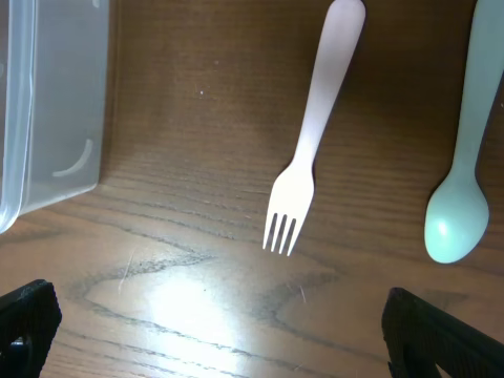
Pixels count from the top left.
Suppose the pale green spoon at x=457, y=211 stays put and the pale pink plastic fork at x=292, y=194 gets nudged away from it. Seen from the camera, does the pale pink plastic fork at x=292, y=194 slide left or right? Answer: left
Would moving the gripper leftward in the image take it from the pale green spoon at x=457, y=211 toward the pale pink plastic fork at x=292, y=194? Answer: yes
